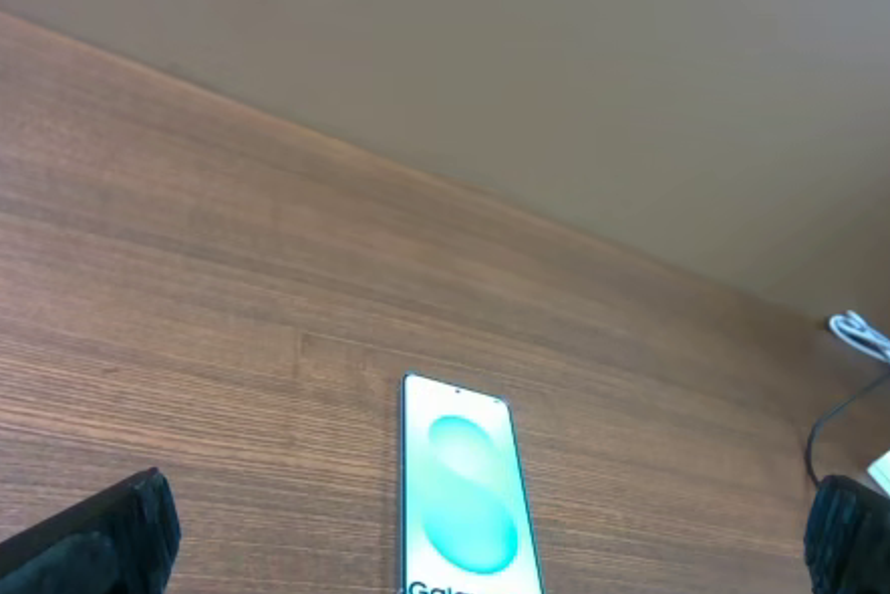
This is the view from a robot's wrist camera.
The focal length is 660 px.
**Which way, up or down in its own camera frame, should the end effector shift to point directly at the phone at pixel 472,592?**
Down.

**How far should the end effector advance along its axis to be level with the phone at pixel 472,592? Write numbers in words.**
Five inches.

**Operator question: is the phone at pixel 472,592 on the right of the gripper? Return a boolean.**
False

